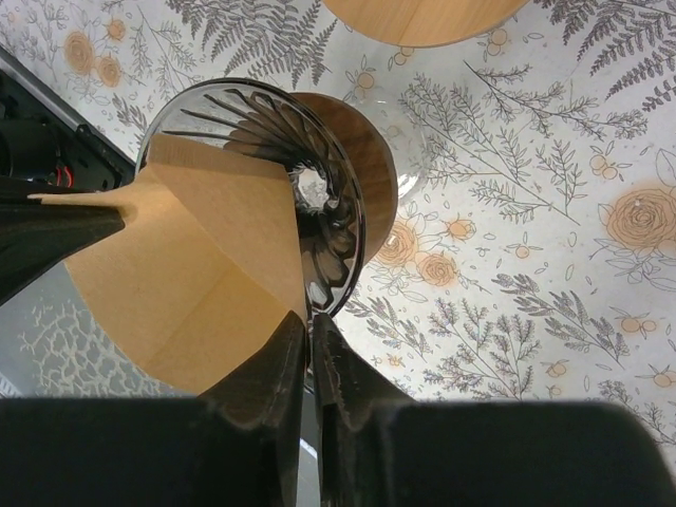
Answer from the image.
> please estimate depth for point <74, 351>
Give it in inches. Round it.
Roughly 23 in from the viewpoint.
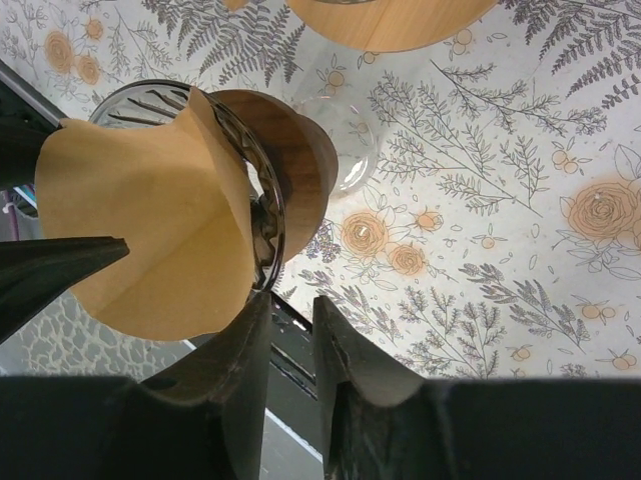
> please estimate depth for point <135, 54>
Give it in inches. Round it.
Roughly 15 in from the viewpoint.
